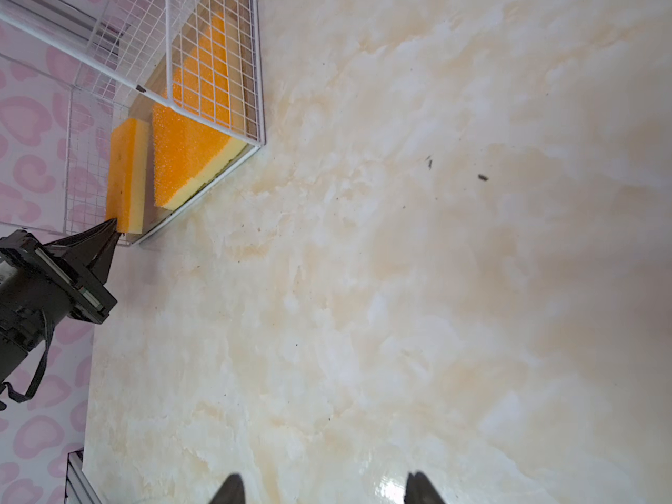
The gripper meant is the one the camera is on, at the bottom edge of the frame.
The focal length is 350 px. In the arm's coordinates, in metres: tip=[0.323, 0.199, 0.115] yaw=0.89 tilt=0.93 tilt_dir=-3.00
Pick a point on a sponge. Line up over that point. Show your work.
Sponge: at (131, 138)
Where the gripper would land: (474, 422)
Offset right in the picture ≈ -0.342 m
Offset up in the picture ≈ 0.244 m
Picture right, in the arm's axes = (cos(yaw), sin(yaw)) = (cos(0.89), sin(0.89)) = (0.629, 0.777)
Picture up, in the arm's axes = (-sin(yaw), cos(yaw)) = (-0.777, 0.629)
Move = offset right × picture right + offset up × picture up = -0.342 × (0.629, 0.777) + 0.244 × (-0.777, 0.629) = (-0.405, -0.112) m
New position = tip + move = (0.323, 0.199) + (-0.405, -0.112) = (-0.082, 0.087) m
Length of the move = √((-0.405)² + (-0.112)²) = 0.420 m
Lined up before moving (within 0.02 m)? 0.420 ≥ 0.02, so no
